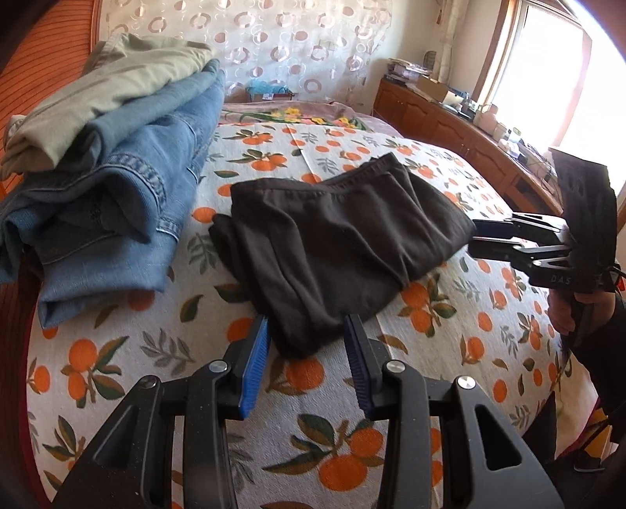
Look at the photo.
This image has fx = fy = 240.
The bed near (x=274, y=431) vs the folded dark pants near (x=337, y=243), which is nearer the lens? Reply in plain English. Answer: The bed is closer to the camera.
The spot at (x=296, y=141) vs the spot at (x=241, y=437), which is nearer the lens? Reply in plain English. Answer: The spot at (x=241, y=437) is closer to the camera.
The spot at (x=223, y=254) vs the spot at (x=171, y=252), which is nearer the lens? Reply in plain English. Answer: The spot at (x=171, y=252) is closer to the camera.
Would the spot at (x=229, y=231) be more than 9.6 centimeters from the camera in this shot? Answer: Yes
